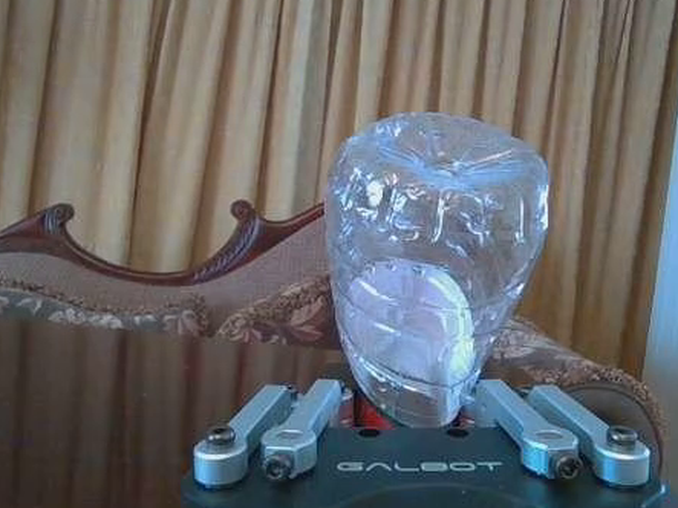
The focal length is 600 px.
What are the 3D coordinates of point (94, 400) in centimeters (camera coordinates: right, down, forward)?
(-21.1, 12.6, 53.0)

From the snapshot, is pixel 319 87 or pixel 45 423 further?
pixel 319 87

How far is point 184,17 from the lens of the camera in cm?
241.1

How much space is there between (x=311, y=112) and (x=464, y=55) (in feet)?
2.295

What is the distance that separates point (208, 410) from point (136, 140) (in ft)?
6.751

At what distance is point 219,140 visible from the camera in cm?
245.4

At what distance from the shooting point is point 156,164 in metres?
2.456

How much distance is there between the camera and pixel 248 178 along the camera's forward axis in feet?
7.987

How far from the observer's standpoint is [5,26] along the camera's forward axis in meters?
2.346

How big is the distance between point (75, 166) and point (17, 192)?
0.238m

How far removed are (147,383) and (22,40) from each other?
2272 millimetres

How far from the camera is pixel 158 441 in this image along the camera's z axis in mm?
465

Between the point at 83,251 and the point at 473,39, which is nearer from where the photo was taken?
the point at 83,251

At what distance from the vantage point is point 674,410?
1977mm

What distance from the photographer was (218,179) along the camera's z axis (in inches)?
97.20

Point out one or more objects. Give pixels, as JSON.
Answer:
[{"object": "bottle", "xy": [436, 268]}]

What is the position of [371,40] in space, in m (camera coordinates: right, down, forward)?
(0.134, -0.885, 2.447)
